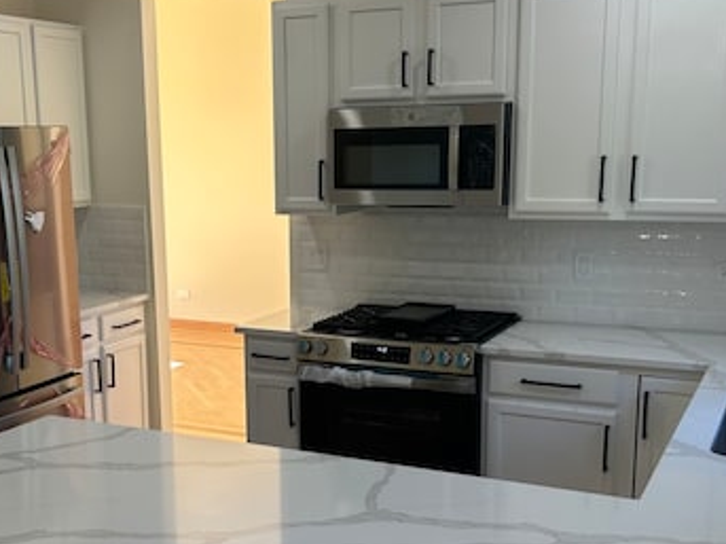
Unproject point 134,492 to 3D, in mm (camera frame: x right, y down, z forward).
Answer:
(-506, 487, 2087)

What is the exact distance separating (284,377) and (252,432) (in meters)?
0.30

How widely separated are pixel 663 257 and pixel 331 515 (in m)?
2.49

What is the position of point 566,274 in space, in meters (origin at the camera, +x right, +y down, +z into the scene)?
(0.84, 0.01, 4.18)

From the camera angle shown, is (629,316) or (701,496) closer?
(701,496)

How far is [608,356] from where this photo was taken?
11.6 ft

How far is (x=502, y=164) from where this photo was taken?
149 inches

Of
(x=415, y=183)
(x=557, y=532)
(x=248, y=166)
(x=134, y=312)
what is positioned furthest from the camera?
(x=248, y=166)

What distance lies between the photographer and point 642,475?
138 inches

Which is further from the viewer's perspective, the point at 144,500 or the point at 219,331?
the point at 219,331

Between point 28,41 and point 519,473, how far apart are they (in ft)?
9.84

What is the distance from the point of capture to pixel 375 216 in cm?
446

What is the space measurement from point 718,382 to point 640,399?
38 centimetres

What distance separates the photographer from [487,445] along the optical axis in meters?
3.70

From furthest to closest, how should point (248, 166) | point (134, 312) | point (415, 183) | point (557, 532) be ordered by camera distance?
point (248, 166), point (134, 312), point (415, 183), point (557, 532)

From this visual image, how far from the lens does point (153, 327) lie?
199 inches

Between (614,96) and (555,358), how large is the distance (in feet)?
3.23

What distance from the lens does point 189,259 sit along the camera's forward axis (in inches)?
323

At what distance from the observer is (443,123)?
384cm

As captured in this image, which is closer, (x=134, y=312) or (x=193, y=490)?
(x=193, y=490)

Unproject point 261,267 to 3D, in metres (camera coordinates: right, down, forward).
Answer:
(-0.84, -0.03, 7.97)

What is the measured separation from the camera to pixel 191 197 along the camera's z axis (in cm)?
814

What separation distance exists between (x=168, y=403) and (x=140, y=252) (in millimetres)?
832
